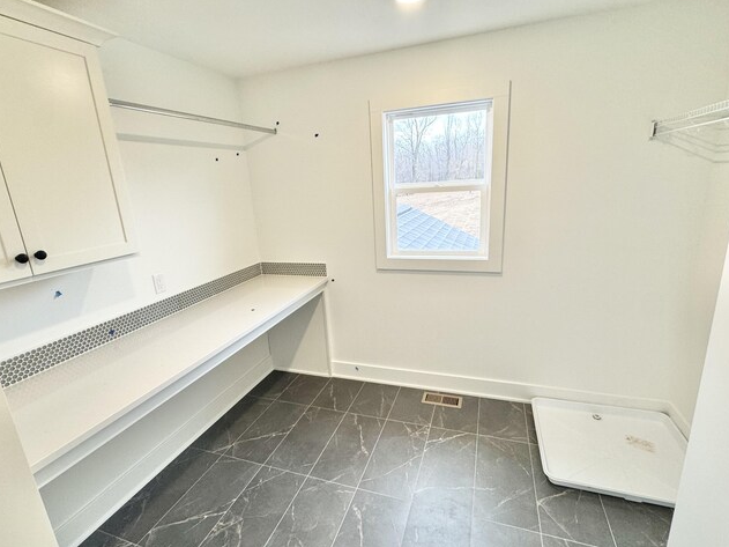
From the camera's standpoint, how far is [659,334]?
6.66 feet

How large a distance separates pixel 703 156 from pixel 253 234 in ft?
9.12

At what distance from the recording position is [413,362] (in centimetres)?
261

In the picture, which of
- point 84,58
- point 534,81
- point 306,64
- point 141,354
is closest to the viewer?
point 84,58

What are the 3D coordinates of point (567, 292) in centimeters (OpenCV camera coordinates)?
(125, 11, 213)

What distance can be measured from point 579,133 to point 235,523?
2.66m

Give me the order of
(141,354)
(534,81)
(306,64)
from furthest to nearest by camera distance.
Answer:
(306,64), (534,81), (141,354)

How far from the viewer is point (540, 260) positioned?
2132 millimetres

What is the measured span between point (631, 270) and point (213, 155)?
8.78ft

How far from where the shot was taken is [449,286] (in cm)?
236

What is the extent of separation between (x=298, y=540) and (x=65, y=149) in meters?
1.86

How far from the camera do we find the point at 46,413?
3.97 ft

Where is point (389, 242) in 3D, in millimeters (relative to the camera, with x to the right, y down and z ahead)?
(182, -221, 2464)

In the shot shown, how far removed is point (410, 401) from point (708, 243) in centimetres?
192

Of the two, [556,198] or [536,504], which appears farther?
[556,198]

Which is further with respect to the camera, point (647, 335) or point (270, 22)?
point (647, 335)

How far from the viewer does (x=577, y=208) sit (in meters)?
2.00

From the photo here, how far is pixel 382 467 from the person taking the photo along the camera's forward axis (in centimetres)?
190

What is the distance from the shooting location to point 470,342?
2.42 metres

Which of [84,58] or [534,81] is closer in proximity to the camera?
[84,58]

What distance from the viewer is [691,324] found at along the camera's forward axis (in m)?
1.90

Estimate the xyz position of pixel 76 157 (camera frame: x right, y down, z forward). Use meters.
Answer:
(-1.10, -0.44, 1.32)

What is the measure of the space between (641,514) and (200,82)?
10.9 ft
